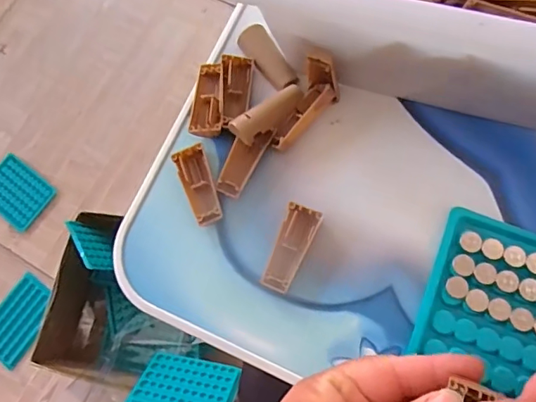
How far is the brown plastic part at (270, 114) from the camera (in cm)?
30.8
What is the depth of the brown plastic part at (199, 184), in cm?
30.4
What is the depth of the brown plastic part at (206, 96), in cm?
32.3
